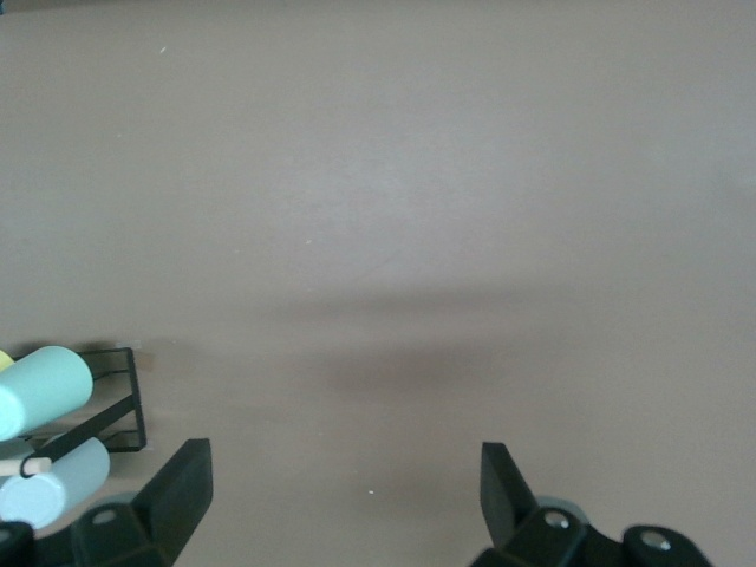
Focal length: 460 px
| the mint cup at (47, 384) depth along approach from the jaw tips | 273 mm |
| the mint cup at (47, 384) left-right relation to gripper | left |
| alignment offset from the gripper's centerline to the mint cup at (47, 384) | left by 310 mm; down by 68 mm |
